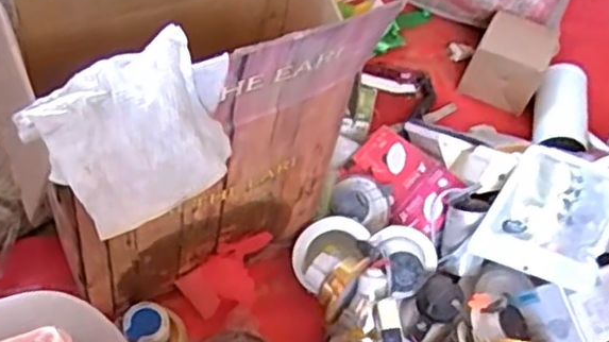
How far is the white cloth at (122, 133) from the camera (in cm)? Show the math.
Edges: (48, 179), (227, 75)
Physical size ~ 15.1 cm
Size in pixels = sqrt((227 - 48)**2 + (179 - 75)**2) = 207 px
Focal length ~ 700 px
Distance from the camera = focal length * physical size / size in pixels = 700 * 15.1 / 207 = 51.1 cm
